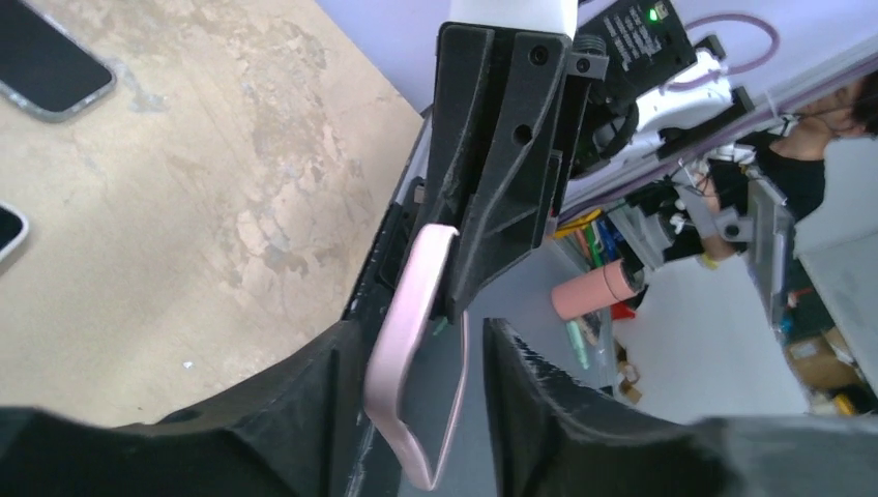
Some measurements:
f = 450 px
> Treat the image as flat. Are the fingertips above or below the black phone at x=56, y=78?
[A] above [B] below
B
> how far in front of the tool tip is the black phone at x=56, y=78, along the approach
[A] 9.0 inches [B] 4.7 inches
A
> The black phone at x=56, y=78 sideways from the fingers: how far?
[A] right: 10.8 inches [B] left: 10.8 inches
B
